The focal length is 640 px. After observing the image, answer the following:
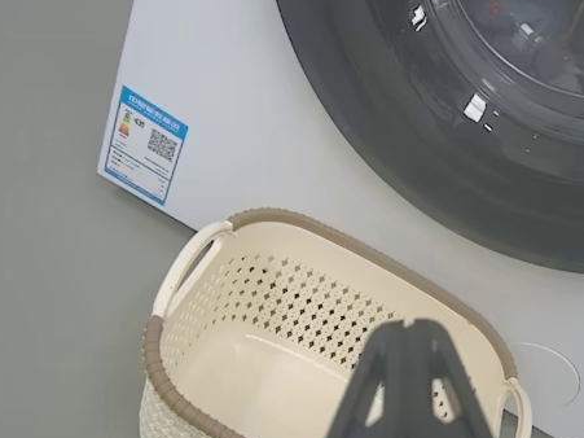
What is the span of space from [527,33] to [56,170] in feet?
1.478

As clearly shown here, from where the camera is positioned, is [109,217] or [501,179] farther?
[109,217]

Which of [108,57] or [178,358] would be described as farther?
[108,57]

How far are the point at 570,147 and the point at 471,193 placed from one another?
80 mm

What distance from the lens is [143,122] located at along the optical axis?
57.8cm

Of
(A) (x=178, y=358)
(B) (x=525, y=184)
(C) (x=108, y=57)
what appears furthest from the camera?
(C) (x=108, y=57)

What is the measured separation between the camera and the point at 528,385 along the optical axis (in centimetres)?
57.5

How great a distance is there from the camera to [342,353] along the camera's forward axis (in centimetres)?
59.2

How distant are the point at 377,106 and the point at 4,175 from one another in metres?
0.364

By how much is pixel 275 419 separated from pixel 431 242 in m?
0.200

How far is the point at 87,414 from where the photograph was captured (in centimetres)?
50.4

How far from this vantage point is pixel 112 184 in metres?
0.660

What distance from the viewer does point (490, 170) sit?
43.2 cm

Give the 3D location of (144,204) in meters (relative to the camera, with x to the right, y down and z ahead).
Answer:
(-0.139, -0.013, 0.659)

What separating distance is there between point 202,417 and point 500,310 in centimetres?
28.0

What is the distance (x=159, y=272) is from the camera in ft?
2.011

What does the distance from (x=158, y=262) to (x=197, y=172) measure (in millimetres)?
96

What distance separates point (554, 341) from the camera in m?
0.534

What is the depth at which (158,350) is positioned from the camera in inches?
16.39

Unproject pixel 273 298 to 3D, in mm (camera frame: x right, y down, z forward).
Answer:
(-14, 72, 576)

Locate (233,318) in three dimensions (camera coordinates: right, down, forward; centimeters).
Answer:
(-4.8, 8.9, 58.3)

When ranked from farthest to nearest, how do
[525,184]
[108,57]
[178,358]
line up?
[108,57], [178,358], [525,184]

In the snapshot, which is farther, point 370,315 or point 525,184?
point 370,315
